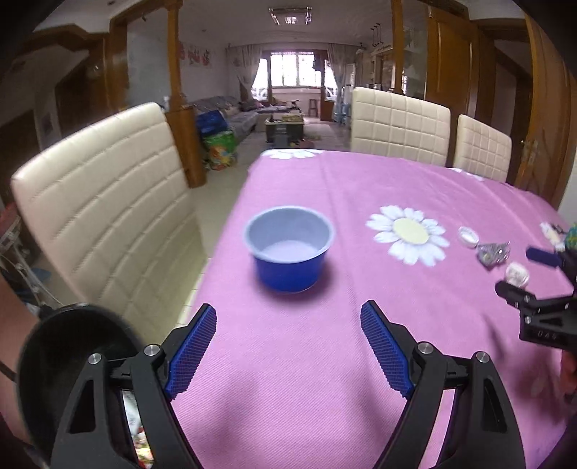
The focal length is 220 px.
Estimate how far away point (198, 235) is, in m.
0.610
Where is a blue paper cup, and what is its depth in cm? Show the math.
Pixel: (289, 240)
Endpoints: (269, 287), (299, 206)
Span in the image = √((299 - 269)² + (287 - 206)²) = 86 px
Actual span ≈ 9.1 cm
Depth = focal length · actual span / span in the image = 220 · 9.1 / 86 = 23.3 cm
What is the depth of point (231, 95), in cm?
457.6
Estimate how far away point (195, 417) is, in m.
0.120
